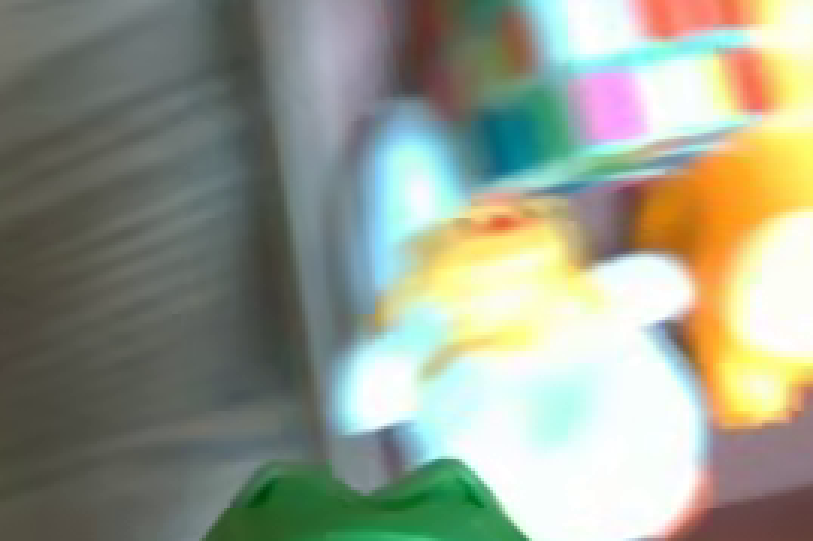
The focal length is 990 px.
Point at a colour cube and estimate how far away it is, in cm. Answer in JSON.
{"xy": [587, 61], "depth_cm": 21.4}
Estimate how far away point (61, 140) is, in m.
0.271
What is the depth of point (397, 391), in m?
0.251
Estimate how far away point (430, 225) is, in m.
0.253
